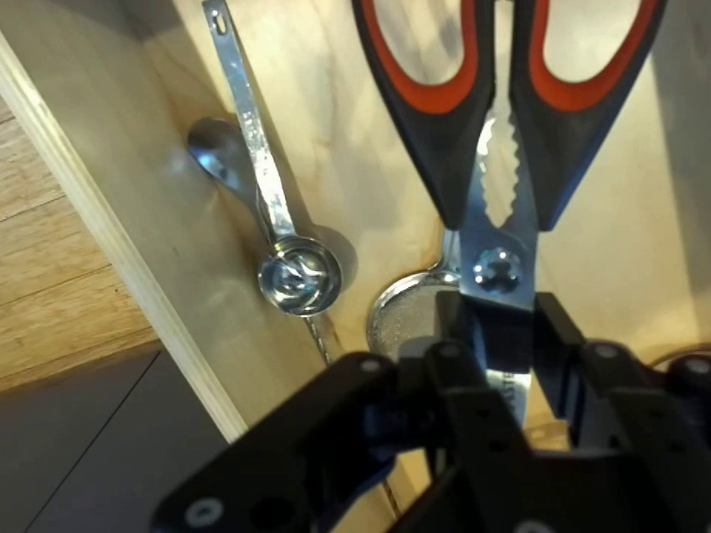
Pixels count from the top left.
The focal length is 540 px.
viewer distance to the spot at pixel (570, 377): 128 millimeters.
depth at the spot at pixel (685, 252): 277 millimeters.
the spot at pixel (555, 408) camera distance: 139 millimeters.
viewer distance to the spot at pixel (325, 280): 279 millimeters.
